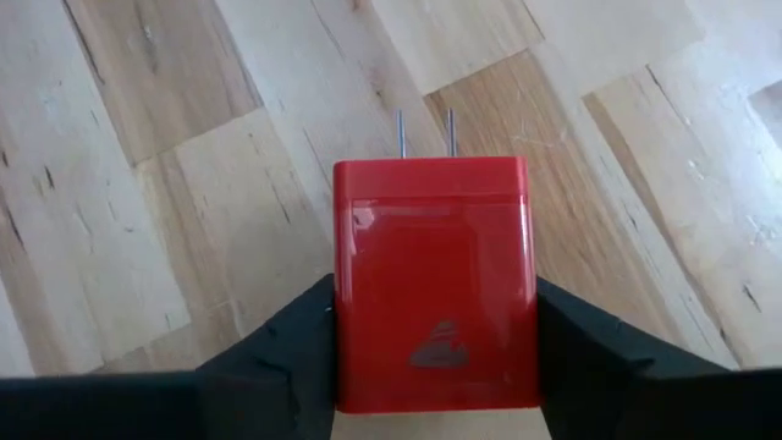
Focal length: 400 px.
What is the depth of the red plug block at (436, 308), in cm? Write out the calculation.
Real size ≈ 5.3 cm
Edge pixels: (432, 158), (439, 411)
Size in the image = √((439 − 432)² + (411 − 158)²) = 253 px
Distance from the camera = focal length × real size / size in the image = 400 × 5.3 / 253 = 8.4 cm
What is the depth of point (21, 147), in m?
0.101
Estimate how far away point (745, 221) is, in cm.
10.8
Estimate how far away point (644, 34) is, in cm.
11.2
